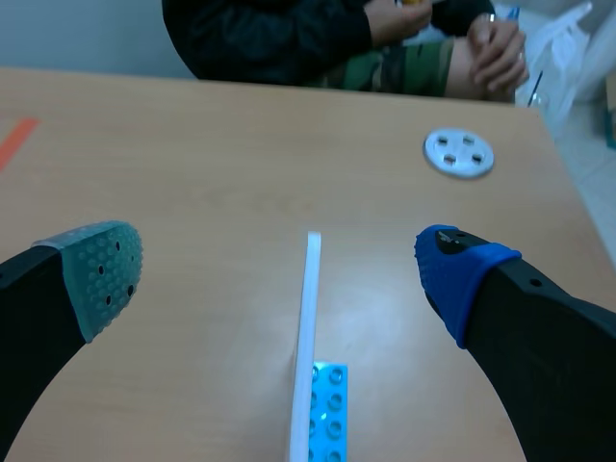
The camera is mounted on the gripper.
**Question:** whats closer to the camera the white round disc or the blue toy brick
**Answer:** blue toy brick

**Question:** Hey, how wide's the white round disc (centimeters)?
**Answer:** 7.6

